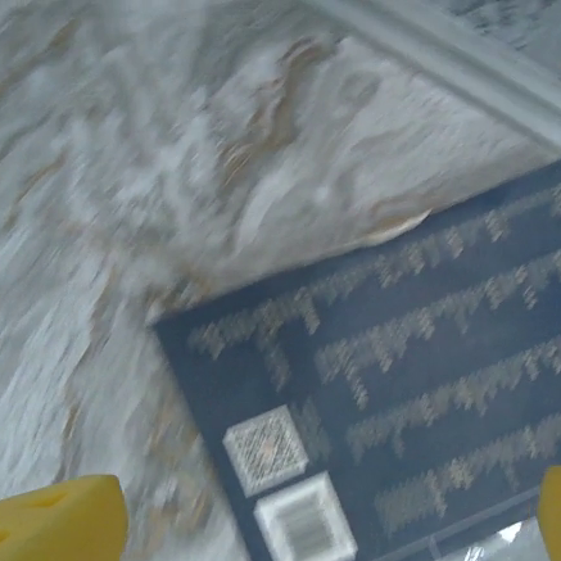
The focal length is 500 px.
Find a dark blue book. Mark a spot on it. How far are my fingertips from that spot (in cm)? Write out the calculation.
Where the fingertips would meet: pixel (332, 495), depth ~ 9.3 cm
Dark blue book: pixel (428, 383), depth ~ 19.9 cm
Ahead = object depth - fingertip depth = 19.9 - 9.3 = 10.6 cm
Right of the fingertips ~ 3.9 cm
Down from the fingertips ~ -0.5 cm
Total distance = sqrt(ahead**2 + right**2 + down**2) = sqrt(10.6**2 + 3.9**2 + (-0.5)**2) = 11.3 cm
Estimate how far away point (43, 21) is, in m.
0.220
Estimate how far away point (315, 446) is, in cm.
19.5
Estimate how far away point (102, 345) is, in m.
0.206
